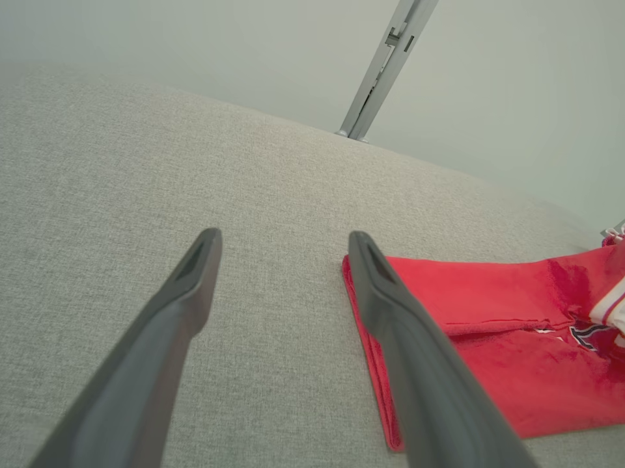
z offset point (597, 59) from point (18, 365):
25 inches
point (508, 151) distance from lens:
37 inches
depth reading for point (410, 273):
12 inches
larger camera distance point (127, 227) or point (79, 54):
point (79, 54)
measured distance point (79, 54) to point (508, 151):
45 inches
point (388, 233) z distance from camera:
13 inches
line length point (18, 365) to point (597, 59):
46 inches
